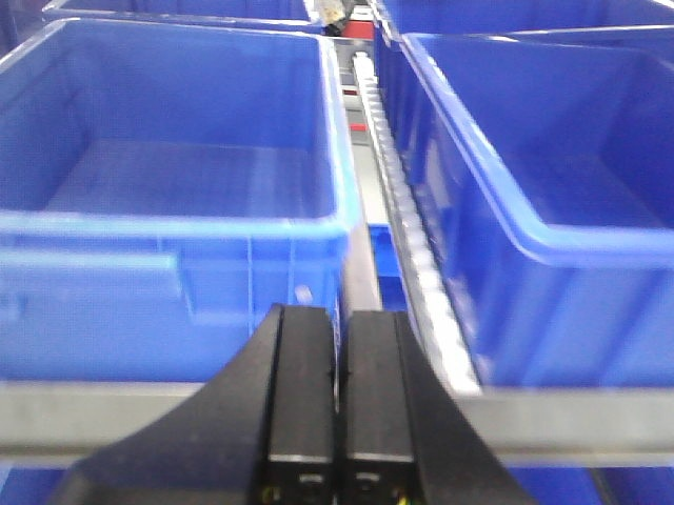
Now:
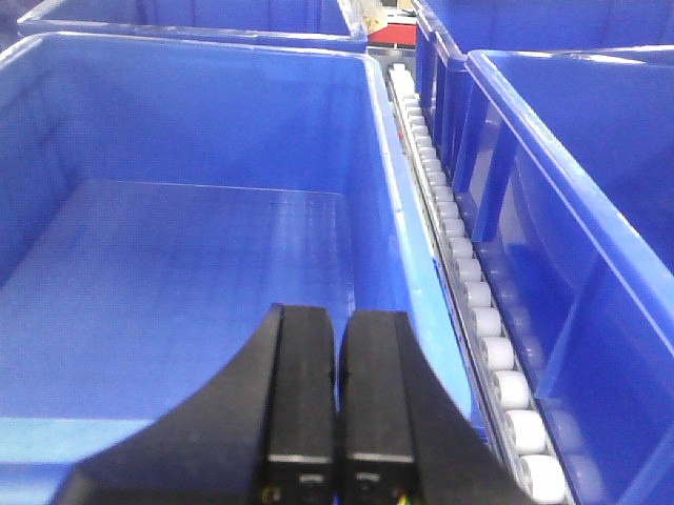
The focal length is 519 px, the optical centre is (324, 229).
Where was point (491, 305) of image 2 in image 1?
[419, 231]
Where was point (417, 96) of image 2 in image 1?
[375, 78]
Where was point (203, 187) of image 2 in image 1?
[193, 146]
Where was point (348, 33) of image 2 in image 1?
[308, 19]
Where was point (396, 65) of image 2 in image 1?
[358, 53]
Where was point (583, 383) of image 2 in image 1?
[465, 259]
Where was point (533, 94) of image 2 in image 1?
[456, 69]
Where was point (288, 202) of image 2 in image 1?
[262, 157]
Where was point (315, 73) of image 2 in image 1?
[281, 51]
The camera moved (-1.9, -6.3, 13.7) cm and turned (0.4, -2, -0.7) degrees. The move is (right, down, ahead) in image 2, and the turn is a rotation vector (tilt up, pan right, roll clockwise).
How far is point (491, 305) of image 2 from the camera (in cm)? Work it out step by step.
In image 1: (419, 231)
Lens distortion: small
Without the rotation = (419, 231) rotated by (-0.4, 2, 0.7) degrees = (438, 236)
Shift in y = 236 - 305 = -69 px
Pixels from centre = 236 - 229 = 7 px
Depth = (focal length * move down - pixels from centre * move ahead) / shift = (519 * (-6.3) - 7 * 13.7) / (-69) = (-3269.7 - 95.9) / (-69) = -3365.6 / (-69) = 48.8 cm
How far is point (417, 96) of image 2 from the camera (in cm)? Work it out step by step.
In image 1: (375, 78)
Lens distortion: small
Without the rotation = (375, 78) rotated by (-0.4, 2, 0.7) degrees = (395, 82)
Shift in x = 395 - 417 = -22 px
Pixels from centre = 395 - 324 = 71 px
Depth = (focal length * move right - pixels from centre * move ahead) / shift = (519 * (-1.9) - 71 * 13.7) / (-22) = (-986.1 - 972.7) / (-22) = -1958.8 / (-22) = 89.0 cm
